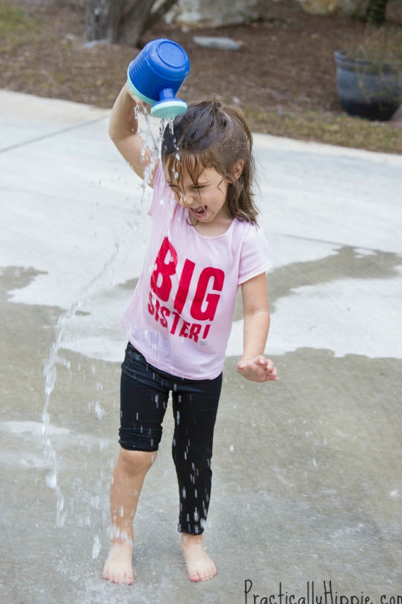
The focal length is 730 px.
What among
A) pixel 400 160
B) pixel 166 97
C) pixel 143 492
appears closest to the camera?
pixel 166 97

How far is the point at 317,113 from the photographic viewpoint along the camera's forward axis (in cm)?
732

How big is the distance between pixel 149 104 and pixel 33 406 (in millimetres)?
1264

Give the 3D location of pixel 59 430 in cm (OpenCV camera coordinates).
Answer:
(-49, 44, 253)

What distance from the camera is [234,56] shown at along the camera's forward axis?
9469 mm

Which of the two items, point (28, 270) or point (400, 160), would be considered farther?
point (400, 160)

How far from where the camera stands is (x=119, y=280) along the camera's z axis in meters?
3.62

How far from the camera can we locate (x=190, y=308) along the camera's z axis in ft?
6.10

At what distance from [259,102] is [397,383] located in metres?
5.22

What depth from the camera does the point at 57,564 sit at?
199 centimetres

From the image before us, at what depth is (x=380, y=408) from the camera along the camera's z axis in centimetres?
275

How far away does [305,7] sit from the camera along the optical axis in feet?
42.0

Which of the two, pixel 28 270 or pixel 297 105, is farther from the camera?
pixel 297 105

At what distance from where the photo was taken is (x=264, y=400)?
9.11 ft

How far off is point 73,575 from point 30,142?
163 inches

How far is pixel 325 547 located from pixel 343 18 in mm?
11899

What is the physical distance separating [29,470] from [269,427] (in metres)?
0.84

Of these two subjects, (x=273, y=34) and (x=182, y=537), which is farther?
(x=273, y=34)

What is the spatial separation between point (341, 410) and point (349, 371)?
0.29 meters

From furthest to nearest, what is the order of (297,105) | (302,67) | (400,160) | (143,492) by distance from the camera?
(302,67) > (297,105) > (400,160) > (143,492)

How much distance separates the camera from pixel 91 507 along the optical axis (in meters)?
2.21

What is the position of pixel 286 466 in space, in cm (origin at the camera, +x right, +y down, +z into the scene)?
(28, 54, 243)

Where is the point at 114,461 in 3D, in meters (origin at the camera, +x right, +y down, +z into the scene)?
(-0.28, 0.52, 2.40)
